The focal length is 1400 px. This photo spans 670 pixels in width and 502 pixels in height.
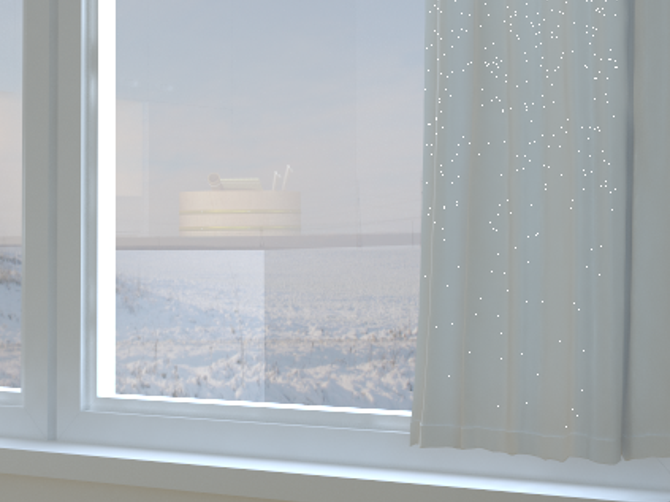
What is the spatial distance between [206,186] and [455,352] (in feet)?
2.41

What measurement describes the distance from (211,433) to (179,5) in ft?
2.76

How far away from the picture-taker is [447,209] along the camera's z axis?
7.50 ft

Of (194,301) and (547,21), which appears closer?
(547,21)

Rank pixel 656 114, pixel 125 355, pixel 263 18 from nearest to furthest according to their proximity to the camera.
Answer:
pixel 656 114 → pixel 263 18 → pixel 125 355

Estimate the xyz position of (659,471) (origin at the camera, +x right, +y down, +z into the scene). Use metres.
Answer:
(0.52, 0.36, 2.25)

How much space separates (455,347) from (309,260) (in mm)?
464

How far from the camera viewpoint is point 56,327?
3.00 meters

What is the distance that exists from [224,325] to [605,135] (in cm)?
97

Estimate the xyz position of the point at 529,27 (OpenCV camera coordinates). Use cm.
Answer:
(31, -35, 218)

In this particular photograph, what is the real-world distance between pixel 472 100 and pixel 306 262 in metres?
0.53

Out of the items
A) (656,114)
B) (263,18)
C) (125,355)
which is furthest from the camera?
(125,355)

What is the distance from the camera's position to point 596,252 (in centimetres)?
211

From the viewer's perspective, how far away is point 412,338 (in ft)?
8.33

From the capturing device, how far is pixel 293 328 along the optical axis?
2683 millimetres

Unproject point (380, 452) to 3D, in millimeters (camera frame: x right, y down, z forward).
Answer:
(84, 358, 2541)

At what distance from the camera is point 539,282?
2.18 metres

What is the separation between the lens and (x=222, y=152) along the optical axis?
2770 mm

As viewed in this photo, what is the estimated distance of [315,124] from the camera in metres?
2.65

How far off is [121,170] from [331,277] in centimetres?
55

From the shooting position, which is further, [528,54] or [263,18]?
[263,18]

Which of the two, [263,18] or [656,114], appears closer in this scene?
[656,114]

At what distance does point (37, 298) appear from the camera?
2998 millimetres
